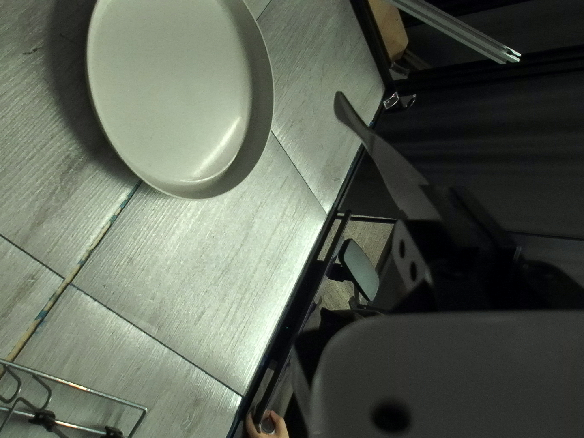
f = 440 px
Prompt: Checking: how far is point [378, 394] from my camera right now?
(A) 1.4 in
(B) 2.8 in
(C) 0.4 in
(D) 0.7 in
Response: (B) 2.8 in

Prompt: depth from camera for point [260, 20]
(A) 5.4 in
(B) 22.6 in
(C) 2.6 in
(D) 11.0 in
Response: (B) 22.6 in

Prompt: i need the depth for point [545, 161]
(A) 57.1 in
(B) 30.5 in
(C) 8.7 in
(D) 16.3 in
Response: (A) 57.1 in

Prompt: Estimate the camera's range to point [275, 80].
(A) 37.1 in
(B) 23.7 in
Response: (B) 23.7 in

